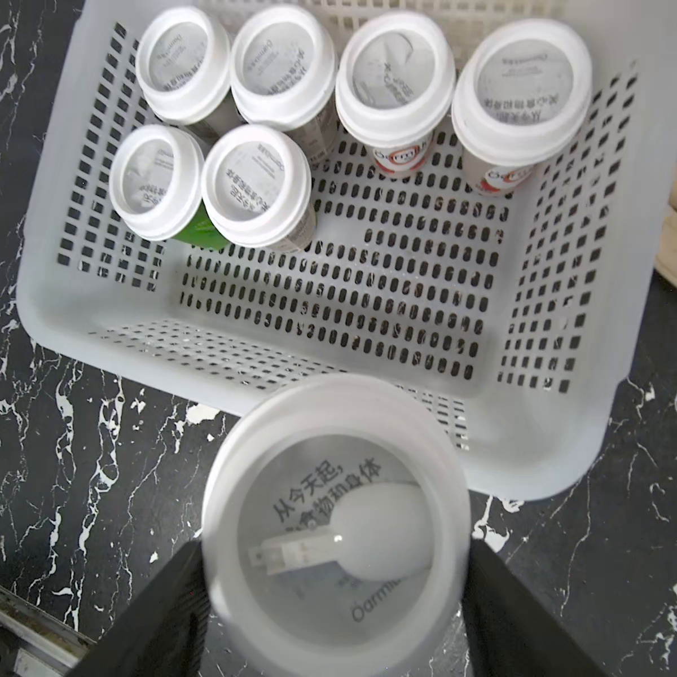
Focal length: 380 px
[INFO] left-right and up-down from the gripper's centerline to the small white-lidded yogurt cup located at 335,516 (meters): left by 0.000 and up by 0.018
